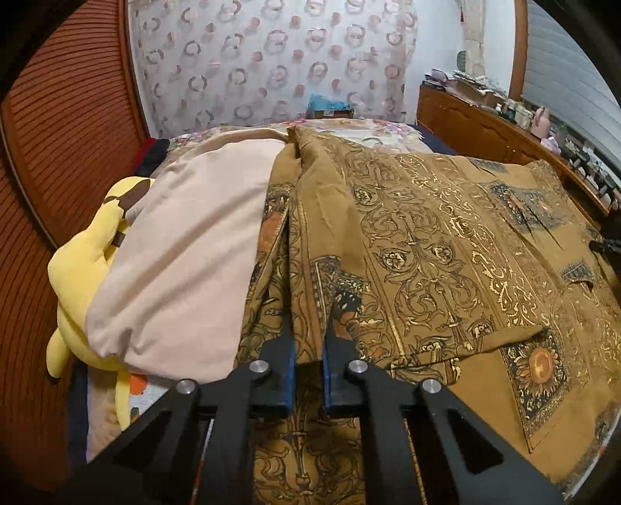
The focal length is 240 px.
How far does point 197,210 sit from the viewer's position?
16.4 centimetres

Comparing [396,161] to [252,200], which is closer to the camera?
[252,200]

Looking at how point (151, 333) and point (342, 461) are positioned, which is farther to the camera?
point (151, 333)

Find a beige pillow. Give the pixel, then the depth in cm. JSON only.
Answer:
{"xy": [186, 256], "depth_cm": 14.1}

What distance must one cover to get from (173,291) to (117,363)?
7.2 centimetres

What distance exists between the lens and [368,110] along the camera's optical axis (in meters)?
1.73

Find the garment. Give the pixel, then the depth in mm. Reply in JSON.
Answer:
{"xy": [427, 248], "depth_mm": 167}

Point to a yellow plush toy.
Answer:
(78, 272)

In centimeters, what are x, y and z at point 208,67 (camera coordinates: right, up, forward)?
(-76.1, 144.7, 125.3)

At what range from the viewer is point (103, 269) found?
0.841 feet

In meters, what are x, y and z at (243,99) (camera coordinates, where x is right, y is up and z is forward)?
(-0.513, 1.252, 1.532)

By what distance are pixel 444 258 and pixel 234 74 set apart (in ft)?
6.43

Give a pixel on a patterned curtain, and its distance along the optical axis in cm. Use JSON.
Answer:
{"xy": [271, 58], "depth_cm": 132.4}

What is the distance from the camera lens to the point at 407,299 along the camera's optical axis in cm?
14.3

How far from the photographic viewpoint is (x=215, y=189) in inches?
6.98

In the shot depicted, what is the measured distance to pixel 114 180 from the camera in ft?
2.02

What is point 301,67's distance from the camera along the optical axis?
142.4cm

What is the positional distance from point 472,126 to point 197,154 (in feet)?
6.03

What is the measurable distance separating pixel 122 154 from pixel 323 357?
1.03m

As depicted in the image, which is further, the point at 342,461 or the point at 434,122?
the point at 434,122

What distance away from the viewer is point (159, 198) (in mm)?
174
